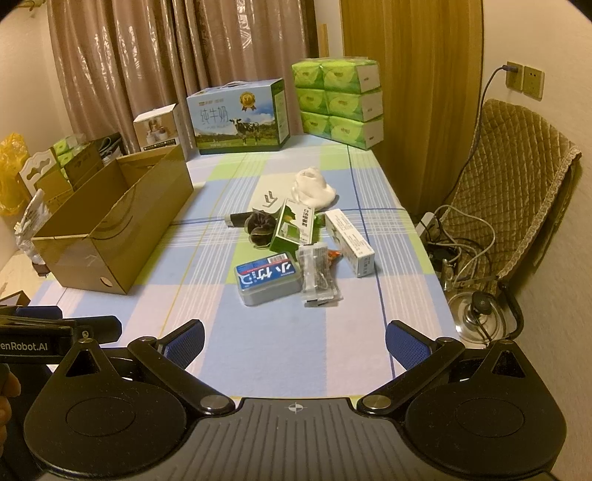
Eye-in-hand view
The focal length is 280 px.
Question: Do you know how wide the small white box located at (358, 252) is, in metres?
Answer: 0.039 metres

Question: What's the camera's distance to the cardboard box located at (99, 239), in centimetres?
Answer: 33.9 centimetres

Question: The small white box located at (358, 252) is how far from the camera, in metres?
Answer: 0.372 metres

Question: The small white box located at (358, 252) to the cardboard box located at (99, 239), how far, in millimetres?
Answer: 381 millimetres

